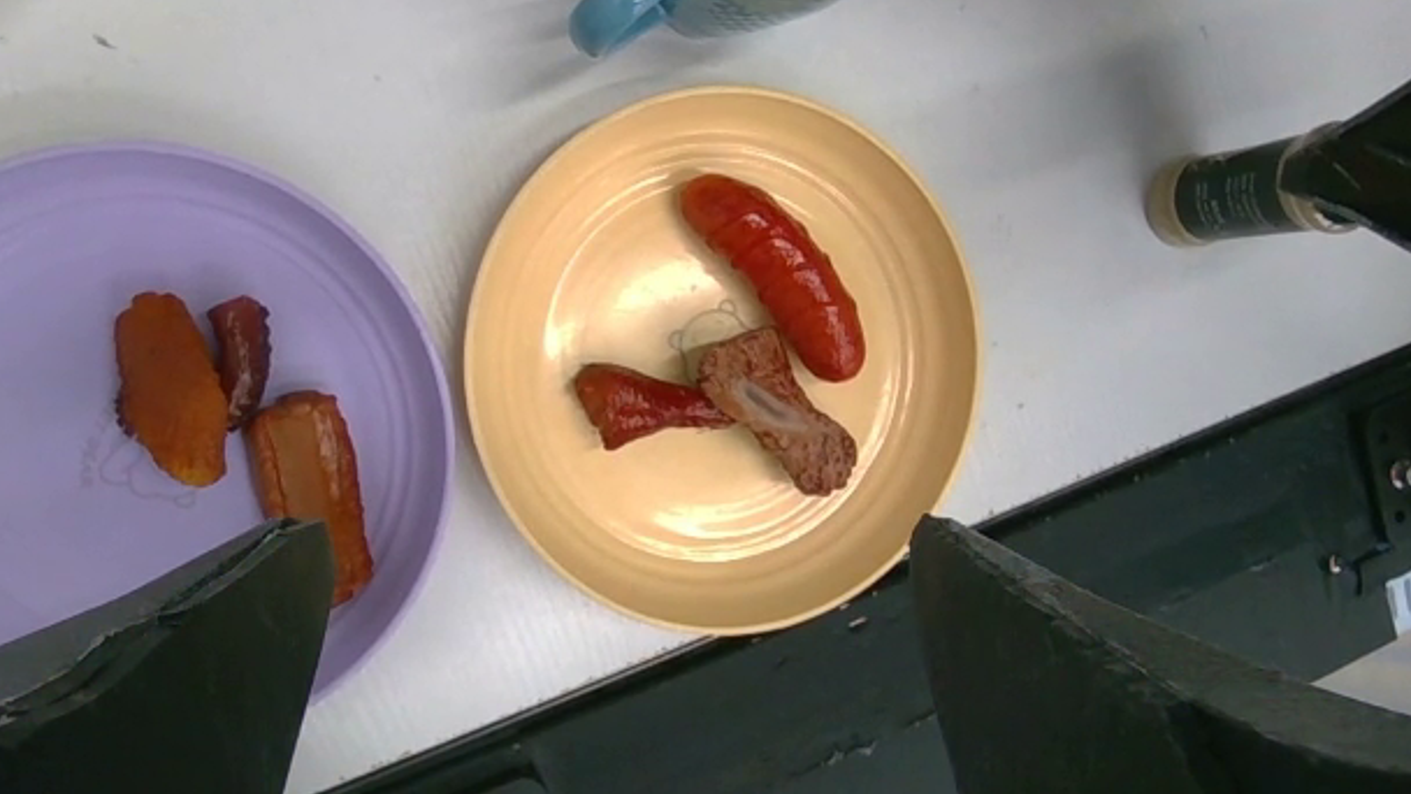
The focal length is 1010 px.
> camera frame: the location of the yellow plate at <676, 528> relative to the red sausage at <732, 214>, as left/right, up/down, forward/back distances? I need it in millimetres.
19 millimetres left; 116 millimetres down; 26 millimetres forward
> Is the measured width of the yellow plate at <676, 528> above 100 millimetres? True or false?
True
